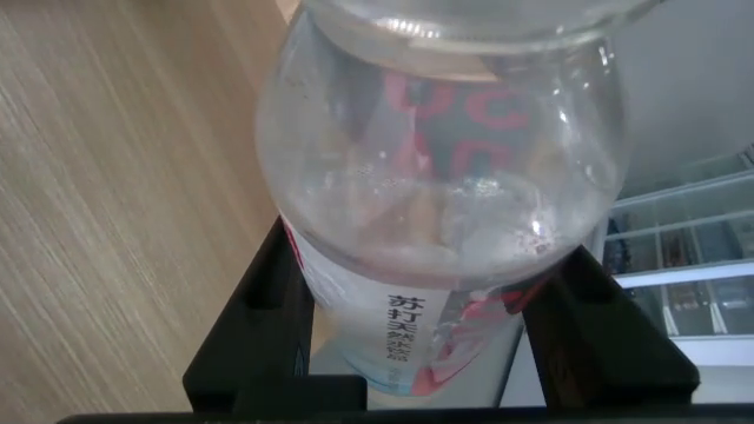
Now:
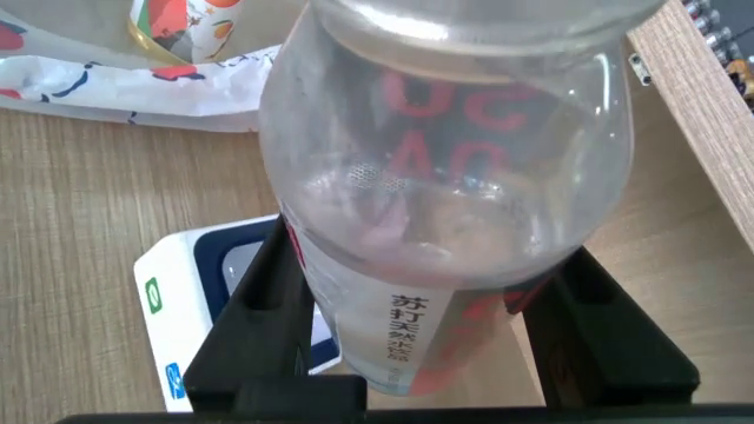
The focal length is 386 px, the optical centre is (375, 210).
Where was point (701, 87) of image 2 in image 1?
out of view
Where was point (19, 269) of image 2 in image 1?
out of view
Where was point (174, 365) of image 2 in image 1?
out of view
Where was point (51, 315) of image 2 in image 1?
out of view
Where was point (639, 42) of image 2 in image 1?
out of view
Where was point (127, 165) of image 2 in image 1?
out of view
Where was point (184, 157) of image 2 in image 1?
out of view
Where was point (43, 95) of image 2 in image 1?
out of view
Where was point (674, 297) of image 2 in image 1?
out of view
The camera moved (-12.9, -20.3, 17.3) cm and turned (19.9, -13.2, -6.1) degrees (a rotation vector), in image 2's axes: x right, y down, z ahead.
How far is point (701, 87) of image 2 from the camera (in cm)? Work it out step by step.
In image 1: out of view, so can't triangulate
Depth ≈ 19.1 cm
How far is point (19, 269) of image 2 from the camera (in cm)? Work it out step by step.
In image 1: out of view, so can't triangulate
Depth ≈ 19.0 cm
